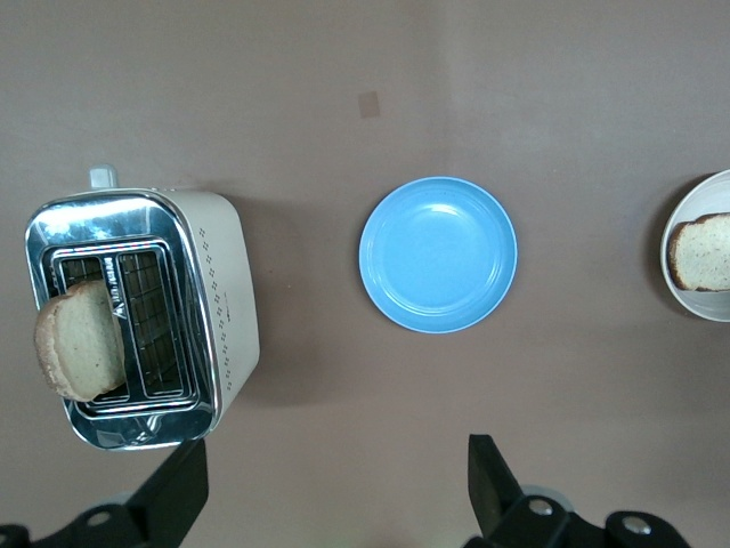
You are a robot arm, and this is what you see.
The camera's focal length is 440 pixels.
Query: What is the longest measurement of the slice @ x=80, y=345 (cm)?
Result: 9.6 centimetres
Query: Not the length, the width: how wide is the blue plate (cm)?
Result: 19.8 centimetres
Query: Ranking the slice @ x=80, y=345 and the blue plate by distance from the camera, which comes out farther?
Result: the blue plate
